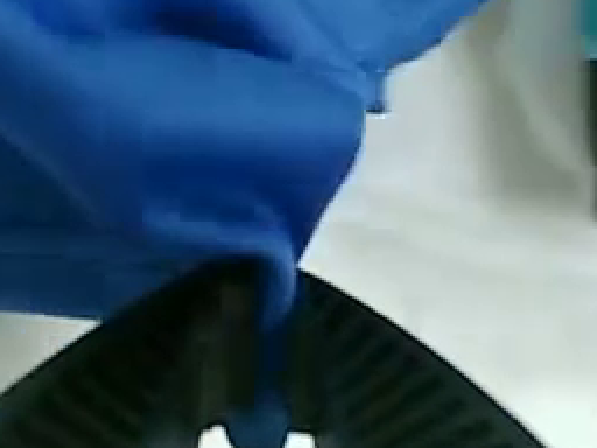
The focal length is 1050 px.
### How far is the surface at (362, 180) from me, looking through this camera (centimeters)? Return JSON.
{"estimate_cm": 17.4}

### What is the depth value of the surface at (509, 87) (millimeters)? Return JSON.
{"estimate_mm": 176}

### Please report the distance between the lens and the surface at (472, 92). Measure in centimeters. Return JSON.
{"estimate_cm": 17.6}

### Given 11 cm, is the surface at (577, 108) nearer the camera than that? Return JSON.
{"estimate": false}

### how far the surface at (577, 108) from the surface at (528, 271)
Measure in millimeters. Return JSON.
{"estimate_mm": 32}

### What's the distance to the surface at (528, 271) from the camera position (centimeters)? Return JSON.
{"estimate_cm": 17.6}

